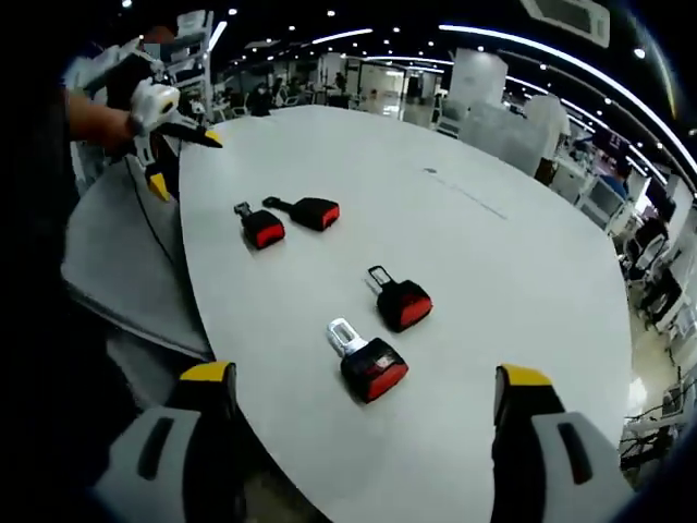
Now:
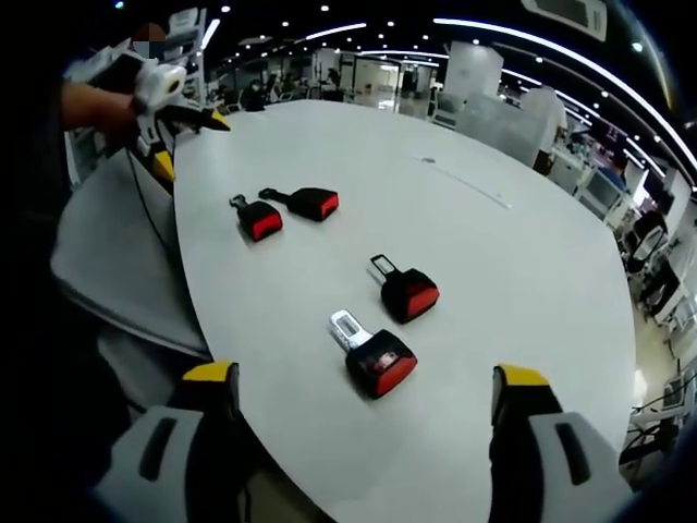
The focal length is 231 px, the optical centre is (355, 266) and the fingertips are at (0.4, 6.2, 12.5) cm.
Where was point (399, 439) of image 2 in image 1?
[389, 441]
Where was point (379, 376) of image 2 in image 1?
[371, 381]
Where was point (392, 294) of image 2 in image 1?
[387, 304]
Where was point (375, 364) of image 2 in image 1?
[368, 370]
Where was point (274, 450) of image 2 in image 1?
[271, 449]
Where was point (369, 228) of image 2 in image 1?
[369, 237]
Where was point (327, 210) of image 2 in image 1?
[328, 221]
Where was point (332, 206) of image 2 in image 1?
[333, 217]
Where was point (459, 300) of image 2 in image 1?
[453, 309]
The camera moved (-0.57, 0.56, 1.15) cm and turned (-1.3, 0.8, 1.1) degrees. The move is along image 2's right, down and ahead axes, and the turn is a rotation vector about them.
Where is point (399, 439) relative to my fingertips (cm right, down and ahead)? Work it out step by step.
In image 1: (389, 441)
Lens distortion: large, but it has little effect on this depth
Without the rotation = (389, 441) rotated by (1.3, -0.8, -1.1) degrees = (388, 432)
Parallax in x = 388 - 399 = -11 px
Pixels from centre = 388 - 355 = 33 px
Depth = (focal length * move right - pixels from centre * move ahead) / parallax = (231 * (-0.57) - 33 * 1.15) / (-11) = (-131.67 - 37.95) / (-11) = -169.62 / (-11) = 15.4 cm
Right of the camera ≈ 3.7 cm
Down from the camera ≈ 14.7 cm
From the fingertips = (right, down, depth) - fingertips = (3.7, 14.7, 15.4) - (0.4, 6.2, 12.5) = (3.3, 8.5, 2.9) cm
Is that point where the fingertips would close? no
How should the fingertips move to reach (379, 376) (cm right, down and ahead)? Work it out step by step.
In image 1: (371, 381)
Lens distortion: small
Without the rotation = (371, 381) rotated by (1.3, -0.8, -1.1) degrees = (370, 374)
Parallax in x = 370 - 379 = -9 px, too small to triangulate
Depth ≈ 16.7 cm
Right of the camera ≈ 1.9 cm
Down from the camera ≈ 8.6 cm
From the fingertips = (right, down, depth) - fingertips = (1.9, 8.6, 16.7) - (0.4, 6.2, 12.5) = (1.5, 2.4, 4.2) cm
Is that point where the fingertips would close? no
